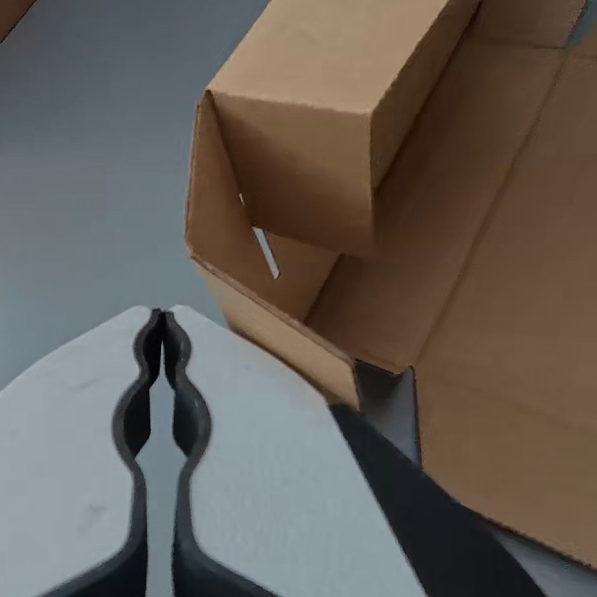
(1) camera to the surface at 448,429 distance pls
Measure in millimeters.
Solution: about 191 millimeters
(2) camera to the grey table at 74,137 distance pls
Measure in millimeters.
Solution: about 283 millimeters
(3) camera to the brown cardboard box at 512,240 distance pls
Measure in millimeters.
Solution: about 223 millimeters
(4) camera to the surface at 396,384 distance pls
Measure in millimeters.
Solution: about 201 millimeters
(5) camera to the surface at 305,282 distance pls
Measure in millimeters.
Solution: about 203 millimeters
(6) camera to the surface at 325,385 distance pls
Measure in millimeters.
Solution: about 127 millimeters
